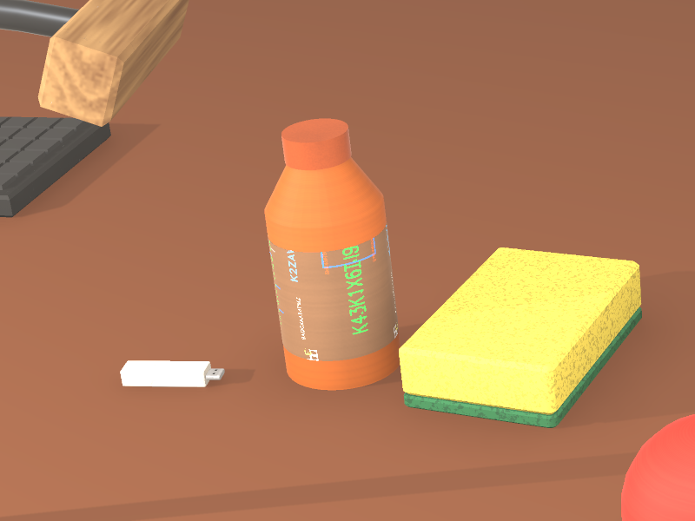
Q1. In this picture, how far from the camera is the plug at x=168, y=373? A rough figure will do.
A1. Somewhere near 0.88 metres.

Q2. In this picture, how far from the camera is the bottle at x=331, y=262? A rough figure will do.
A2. Somewhere near 0.84 metres.

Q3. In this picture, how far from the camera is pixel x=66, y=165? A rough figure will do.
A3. Somewhere near 1.16 metres.

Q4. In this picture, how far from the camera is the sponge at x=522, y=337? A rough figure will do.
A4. Somewhere near 0.82 metres.

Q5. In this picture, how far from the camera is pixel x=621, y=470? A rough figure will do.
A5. Somewhere near 0.77 metres.

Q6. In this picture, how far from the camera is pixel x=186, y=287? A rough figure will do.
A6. Somewhere near 0.99 metres.

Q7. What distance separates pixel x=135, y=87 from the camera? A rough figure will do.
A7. Close to 0.64 metres.

